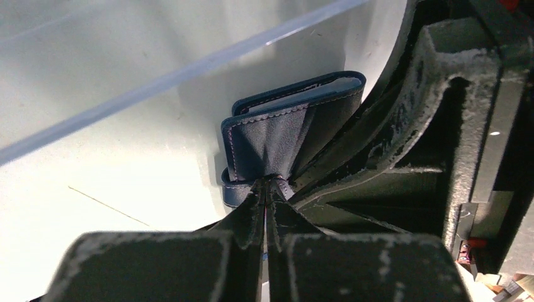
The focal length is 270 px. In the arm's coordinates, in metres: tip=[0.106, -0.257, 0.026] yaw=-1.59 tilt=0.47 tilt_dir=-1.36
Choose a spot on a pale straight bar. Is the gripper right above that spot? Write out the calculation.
Pale straight bar: pixel (266, 38)
Going straight down, the gripper lands at: (251, 163)
Gap right in the picture ≈ 0.010 m
Gap up in the picture ≈ 0.073 m
Picture right, in the arm's axes = (cos(yaw), sin(yaw)) = (cos(-1.59), sin(-1.59)) = (-0.019, -1.000)
Picture up, in the arm's axes = (-sin(yaw), cos(yaw)) = (1.000, -0.019)
Move = gap right × picture right + gap up × picture up = 0.010 × (-0.019, -1.000) + 0.073 × (1.000, -0.019) = (0.073, -0.011) m
Goal = tip + move = (0.106, -0.257) + (0.073, -0.011) = (0.179, -0.268) m
Length of the move = √(0.073² + (-0.011)²) = 0.074 m
Lined up (within 0.02 m)? 0.074 ≥ 0.02, so no
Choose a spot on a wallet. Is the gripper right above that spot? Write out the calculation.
Wallet: pixel (283, 125)
Going straight down, the gripper lands at: (251, 163)
Gap right in the picture ≈ 0.010 m
Gap up in the picture ≈ 0.037 m
Picture right, in the arm's axes = (cos(yaw), sin(yaw)) = (cos(-1.59), sin(-1.59)) = (-0.019, -1.000)
Picture up, in the arm's axes = (-sin(yaw), cos(yaw)) = (1.000, -0.019)
Move = gap right × picture right + gap up × picture up = 0.010 × (-0.019, -1.000) + 0.037 × (1.000, -0.019) = (0.037, -0.011) m
Goal = tip + move = (0.106, -0.257) + (0.037, -0.011) = (0.143, -0.268) m
Length of the move = √(0.037² + (-0.011)²) = 0.039 m
Lined up (within 0.02 m)? 0.039 ≥ 0.02, so no
